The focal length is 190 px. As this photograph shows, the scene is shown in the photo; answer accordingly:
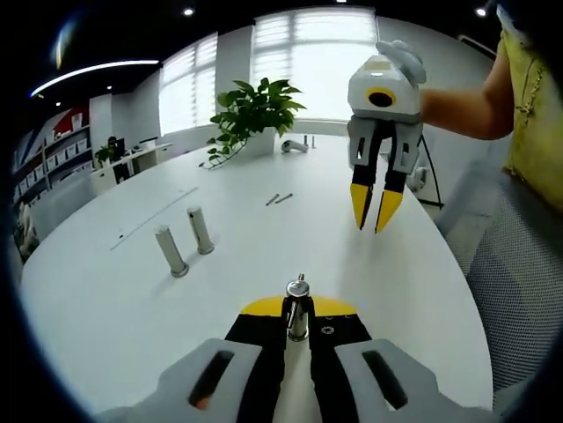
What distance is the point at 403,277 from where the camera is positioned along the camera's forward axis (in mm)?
190

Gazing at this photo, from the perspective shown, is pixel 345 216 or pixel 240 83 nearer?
pixel 345 216

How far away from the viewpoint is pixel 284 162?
0.664 metres

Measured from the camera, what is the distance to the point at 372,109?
15.6cm

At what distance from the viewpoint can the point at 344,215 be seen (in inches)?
12.64

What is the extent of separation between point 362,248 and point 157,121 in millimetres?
4520

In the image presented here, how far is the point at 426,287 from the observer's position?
170 mm

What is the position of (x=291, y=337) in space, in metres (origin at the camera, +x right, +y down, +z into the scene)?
(-0.003, 0.104, 0.133)

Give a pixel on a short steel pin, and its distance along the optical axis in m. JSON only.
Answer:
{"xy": [296, 310], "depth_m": 0.106}

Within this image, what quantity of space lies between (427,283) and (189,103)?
12.302 feet

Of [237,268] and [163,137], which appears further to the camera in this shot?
[163,137]

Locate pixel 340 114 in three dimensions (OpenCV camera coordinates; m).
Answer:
(0.564, -1.237, 2.006)

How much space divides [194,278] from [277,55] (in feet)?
9.003

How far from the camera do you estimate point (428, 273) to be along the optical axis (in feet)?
0.617

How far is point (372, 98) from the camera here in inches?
5.27

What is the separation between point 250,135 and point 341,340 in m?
0.758

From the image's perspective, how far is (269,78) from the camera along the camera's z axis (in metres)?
2.005
